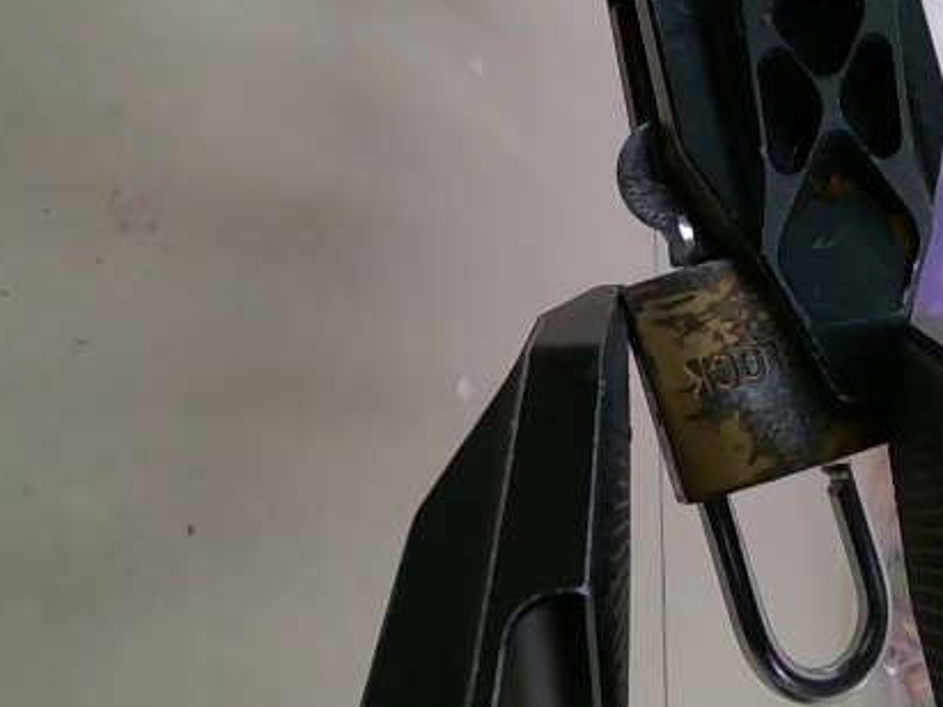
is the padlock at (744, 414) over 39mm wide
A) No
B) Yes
A
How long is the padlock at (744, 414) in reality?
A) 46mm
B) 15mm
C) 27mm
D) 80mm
A
